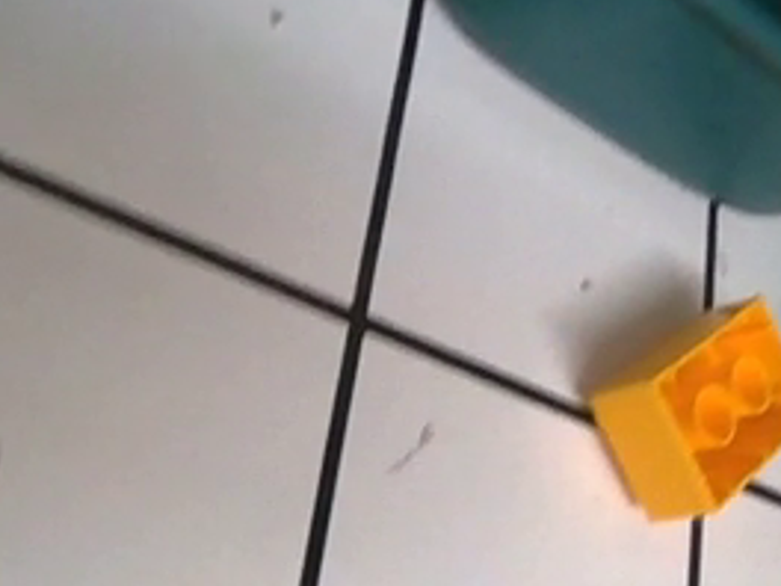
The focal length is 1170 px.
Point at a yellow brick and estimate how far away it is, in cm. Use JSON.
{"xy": [708, 403], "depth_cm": 25.5}
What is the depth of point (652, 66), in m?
0.250
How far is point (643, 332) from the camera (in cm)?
28.0
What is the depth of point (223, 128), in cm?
22.6
